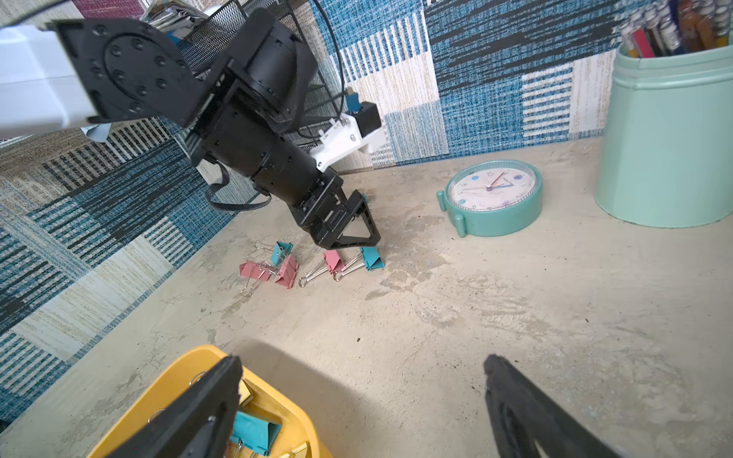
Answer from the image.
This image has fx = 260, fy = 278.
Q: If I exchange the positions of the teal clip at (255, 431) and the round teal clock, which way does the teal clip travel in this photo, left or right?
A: right
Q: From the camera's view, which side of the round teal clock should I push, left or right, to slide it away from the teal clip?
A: left
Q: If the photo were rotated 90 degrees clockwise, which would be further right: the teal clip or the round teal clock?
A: the round teal clock
